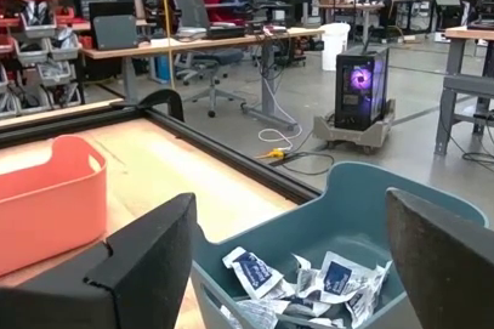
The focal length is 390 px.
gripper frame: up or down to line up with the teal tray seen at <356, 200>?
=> down
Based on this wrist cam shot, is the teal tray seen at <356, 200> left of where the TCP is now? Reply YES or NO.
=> NO
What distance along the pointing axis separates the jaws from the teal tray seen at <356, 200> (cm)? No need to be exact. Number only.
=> 24
